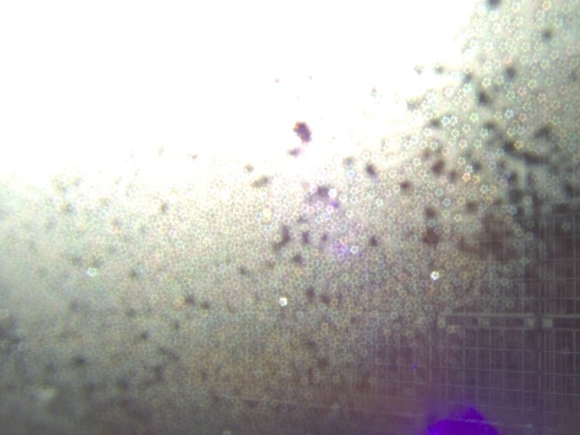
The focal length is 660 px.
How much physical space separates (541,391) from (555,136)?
8.99 ft

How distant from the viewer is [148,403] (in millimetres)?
9859

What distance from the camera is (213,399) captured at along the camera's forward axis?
942cm

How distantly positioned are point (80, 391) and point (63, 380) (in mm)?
1826

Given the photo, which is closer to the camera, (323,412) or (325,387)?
(323,412)

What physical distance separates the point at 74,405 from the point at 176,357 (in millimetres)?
1635

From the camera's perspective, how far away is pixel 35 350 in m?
14.4

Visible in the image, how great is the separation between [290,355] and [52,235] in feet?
85.3

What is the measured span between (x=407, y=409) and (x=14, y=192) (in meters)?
19.4

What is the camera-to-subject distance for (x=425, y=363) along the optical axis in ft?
30.0

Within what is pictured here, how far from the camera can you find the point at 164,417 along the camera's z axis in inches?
345

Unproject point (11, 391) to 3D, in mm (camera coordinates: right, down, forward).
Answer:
(-4677, 2870, 11658)

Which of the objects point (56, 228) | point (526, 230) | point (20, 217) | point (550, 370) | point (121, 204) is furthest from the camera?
point (56, 228)

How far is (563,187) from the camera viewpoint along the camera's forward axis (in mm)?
6939

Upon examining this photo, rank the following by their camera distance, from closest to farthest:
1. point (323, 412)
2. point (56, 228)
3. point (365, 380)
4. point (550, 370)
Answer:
point (550, 370) → point (323, 412) → point (365, 380) → point (56, 228)

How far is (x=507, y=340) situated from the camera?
823cm

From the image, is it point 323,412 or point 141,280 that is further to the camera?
point 141,280

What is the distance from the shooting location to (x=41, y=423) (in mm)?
8535

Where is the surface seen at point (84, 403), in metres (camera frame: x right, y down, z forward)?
(-3.07, 2.71, 10.19)

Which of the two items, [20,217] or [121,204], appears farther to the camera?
[20,217]

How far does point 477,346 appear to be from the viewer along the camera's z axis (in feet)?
26.6

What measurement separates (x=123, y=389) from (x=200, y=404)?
241 cm

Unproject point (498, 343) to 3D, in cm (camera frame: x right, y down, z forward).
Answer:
(264, 152, 800)
